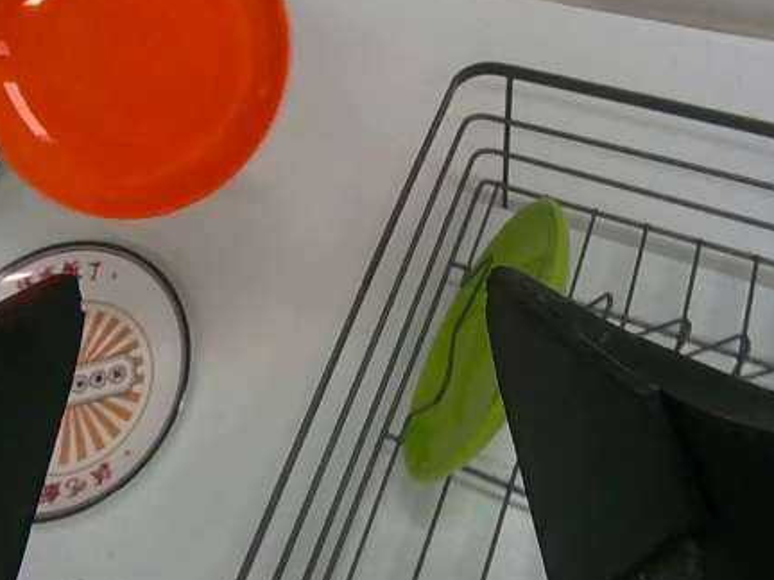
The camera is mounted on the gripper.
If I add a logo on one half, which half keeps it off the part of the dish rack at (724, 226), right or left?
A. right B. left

B.

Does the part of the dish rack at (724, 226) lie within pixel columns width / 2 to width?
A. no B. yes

B.

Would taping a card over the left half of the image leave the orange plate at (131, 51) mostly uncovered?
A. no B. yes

A.

